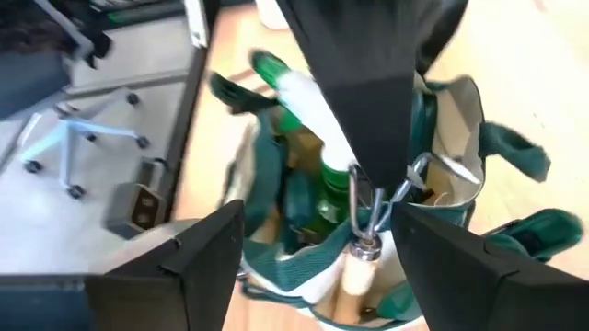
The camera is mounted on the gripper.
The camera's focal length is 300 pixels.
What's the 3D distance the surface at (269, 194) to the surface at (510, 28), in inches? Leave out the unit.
16
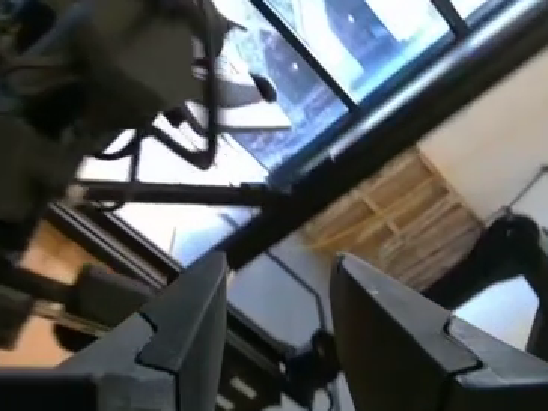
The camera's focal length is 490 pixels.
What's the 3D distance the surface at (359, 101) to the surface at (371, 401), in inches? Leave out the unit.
148
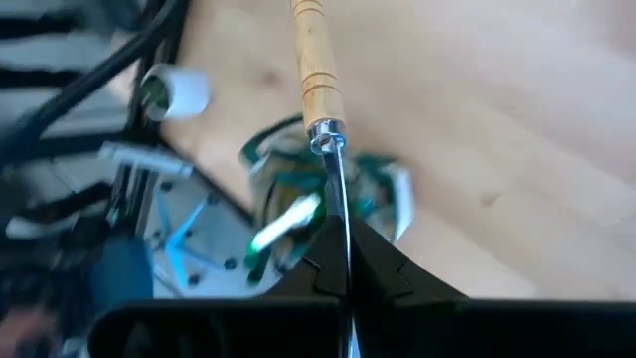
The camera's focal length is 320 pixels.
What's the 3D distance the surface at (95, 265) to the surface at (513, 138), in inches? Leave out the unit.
70
